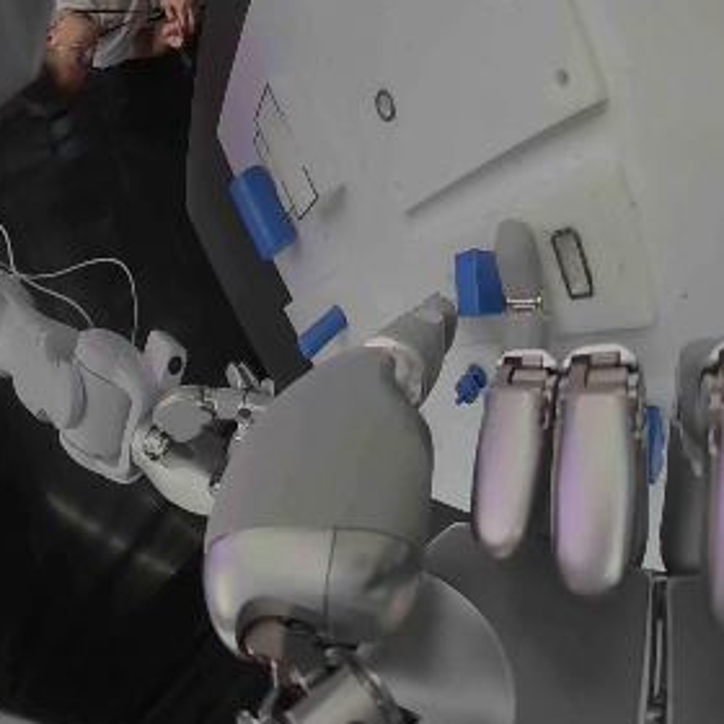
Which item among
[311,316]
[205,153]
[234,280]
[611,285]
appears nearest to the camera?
[611,285]

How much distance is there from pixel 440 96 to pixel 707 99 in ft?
0.31

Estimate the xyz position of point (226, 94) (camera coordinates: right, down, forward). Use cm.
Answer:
(-13.8, -19.1, 29.0)

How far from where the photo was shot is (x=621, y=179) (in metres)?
0.08

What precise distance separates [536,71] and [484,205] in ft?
0.18

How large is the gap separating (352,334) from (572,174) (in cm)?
19.9

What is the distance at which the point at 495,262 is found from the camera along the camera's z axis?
136 millimetres

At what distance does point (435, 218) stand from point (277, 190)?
152 mm

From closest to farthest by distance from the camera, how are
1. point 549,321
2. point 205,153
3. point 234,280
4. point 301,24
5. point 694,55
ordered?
point 694,55 < point 549,321 < point 301,24 < point 205,153 < point 234,280

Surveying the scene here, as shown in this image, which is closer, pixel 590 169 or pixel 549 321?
pixel 590 169

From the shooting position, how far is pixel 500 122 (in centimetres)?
10.5

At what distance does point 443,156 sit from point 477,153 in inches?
0.67

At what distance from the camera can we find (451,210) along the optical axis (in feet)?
0.51

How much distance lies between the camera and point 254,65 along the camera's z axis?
228mm

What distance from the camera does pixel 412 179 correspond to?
0.505 ft

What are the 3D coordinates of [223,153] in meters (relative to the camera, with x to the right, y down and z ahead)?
(-0.169, -0.184, 0.375)

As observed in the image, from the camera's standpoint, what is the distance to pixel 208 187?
1.598 ft

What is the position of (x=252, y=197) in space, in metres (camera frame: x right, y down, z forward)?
(-0.092, -0.101, 0.271)

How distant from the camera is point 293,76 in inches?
7.49

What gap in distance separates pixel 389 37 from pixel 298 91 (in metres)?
0.09

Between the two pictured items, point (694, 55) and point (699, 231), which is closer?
point (694, 55)

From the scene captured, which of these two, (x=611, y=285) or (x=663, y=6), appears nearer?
(x=663, y=6)

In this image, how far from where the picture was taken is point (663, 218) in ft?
0.27
